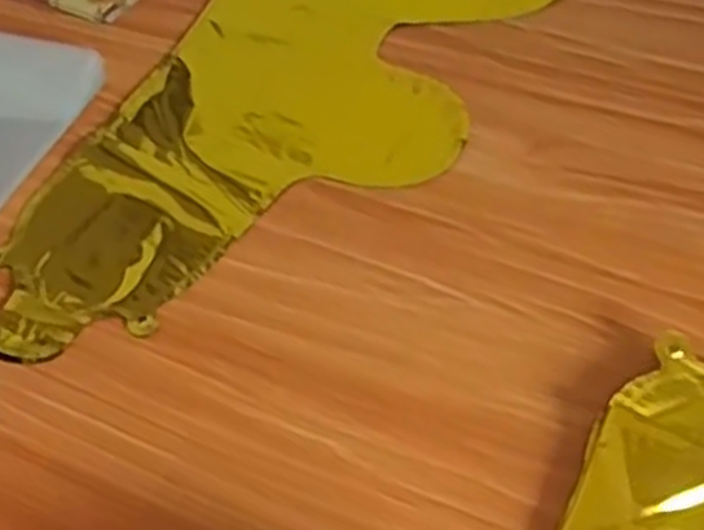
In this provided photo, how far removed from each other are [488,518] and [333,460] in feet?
0.220

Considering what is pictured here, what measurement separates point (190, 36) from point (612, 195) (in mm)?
275

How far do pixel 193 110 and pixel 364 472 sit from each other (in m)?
0.249

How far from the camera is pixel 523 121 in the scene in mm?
532

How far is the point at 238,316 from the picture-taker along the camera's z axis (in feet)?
1.478

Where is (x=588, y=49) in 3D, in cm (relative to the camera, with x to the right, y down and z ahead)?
(14.1, -12.9, 57.7)

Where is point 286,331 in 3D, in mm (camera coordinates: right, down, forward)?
(-30, 30, 445)

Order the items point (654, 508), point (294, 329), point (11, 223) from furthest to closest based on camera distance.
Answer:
point (11, 223) → point (294, 329) → point (654, 508)

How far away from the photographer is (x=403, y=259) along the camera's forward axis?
47.6 centimetres

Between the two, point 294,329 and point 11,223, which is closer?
point 294,329

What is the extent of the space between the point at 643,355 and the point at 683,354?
1.6 cm

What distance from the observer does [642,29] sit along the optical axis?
58.3 centimetres

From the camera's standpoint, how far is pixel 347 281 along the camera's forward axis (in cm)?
46.6

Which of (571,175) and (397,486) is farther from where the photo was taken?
(571,175)

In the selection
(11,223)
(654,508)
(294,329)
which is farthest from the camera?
(11,223)

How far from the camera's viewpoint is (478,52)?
576 millimetres

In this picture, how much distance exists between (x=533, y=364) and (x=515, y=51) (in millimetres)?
227

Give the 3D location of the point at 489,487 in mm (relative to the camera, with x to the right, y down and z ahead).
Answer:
(55, 90, 397)

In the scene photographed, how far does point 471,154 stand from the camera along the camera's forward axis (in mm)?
517

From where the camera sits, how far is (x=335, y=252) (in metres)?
0.477

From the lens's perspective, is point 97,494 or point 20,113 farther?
point 20,113

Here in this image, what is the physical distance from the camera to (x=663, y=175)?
19.74 inches

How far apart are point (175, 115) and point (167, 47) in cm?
6.6
